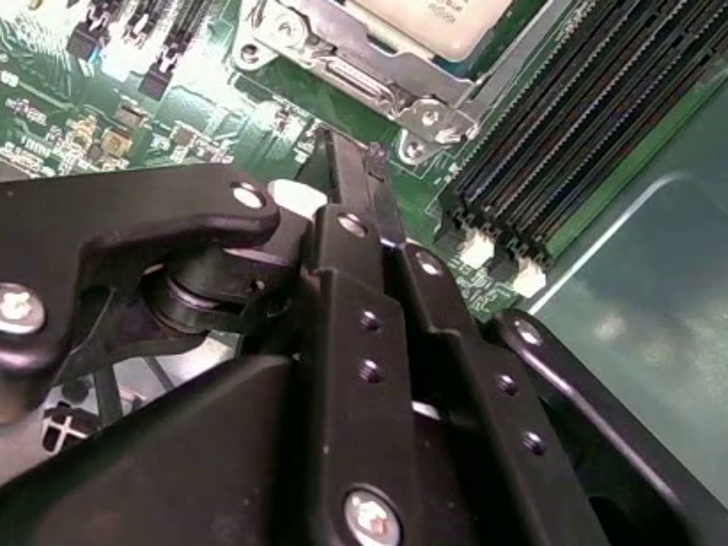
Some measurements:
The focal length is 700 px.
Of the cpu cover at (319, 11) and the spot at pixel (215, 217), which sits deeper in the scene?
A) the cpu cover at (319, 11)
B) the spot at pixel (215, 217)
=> A) the cpu cover at (319, 11)
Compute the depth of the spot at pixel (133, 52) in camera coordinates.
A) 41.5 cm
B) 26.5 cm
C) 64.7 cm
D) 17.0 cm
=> D) 17.0 cm
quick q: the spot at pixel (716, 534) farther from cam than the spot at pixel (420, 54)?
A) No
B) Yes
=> A) No
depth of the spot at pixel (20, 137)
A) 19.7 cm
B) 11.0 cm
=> A) 19.7 cm
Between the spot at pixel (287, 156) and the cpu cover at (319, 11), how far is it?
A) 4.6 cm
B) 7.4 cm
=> A) 4.6 cm
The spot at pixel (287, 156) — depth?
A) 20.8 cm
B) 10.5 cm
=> A) 20.8 cm
